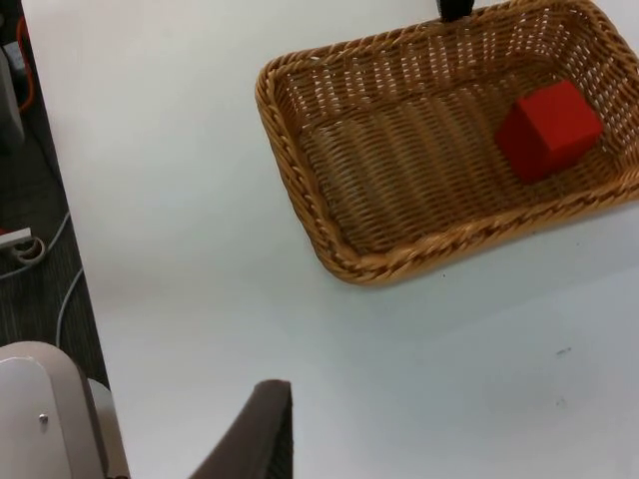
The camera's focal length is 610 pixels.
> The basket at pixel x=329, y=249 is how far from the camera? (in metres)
Roughly 0.403 m from the viewpoint.
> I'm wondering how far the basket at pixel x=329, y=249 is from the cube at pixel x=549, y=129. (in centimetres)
roughly 18.7 cm
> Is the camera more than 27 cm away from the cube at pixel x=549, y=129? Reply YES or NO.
YES
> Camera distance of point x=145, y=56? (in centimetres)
Maybe 53.7 cm.
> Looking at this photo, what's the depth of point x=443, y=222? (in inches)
It's roughly 18.5 in from the lens.
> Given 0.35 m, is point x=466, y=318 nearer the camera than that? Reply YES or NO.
NO
